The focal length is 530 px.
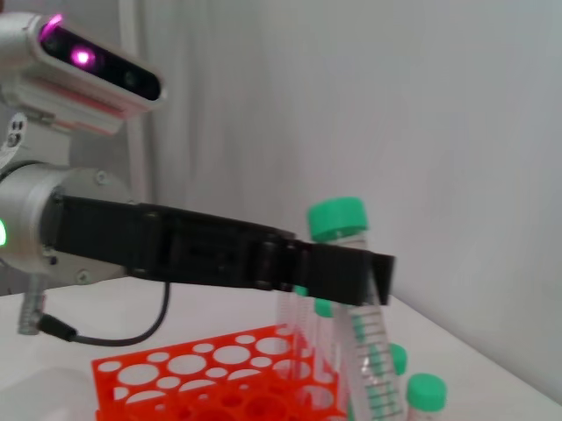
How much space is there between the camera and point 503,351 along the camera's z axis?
527 millimetres

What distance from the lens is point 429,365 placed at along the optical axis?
1.700 feet

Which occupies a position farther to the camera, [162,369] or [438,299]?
[438,299]

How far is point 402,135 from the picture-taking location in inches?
24.23

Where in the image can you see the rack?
(203, 369)

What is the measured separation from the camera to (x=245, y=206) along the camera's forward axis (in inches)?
38.61

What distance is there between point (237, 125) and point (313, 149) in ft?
0.801

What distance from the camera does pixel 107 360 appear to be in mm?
410

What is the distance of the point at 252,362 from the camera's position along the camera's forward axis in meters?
0.421

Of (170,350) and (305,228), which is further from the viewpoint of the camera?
(305,228)

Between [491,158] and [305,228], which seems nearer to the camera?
[491,158]

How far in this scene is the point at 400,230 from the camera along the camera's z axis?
635mm

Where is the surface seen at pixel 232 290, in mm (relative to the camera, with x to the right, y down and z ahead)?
(-66, 95, 641)

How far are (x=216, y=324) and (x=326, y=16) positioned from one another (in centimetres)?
43.2

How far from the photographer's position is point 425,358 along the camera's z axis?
53.0cm

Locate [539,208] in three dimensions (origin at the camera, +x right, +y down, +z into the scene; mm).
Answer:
(224, -3, 476)

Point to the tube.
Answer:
(364, 343)

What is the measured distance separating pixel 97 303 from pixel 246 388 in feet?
0.886

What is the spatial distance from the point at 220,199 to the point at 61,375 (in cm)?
62.8
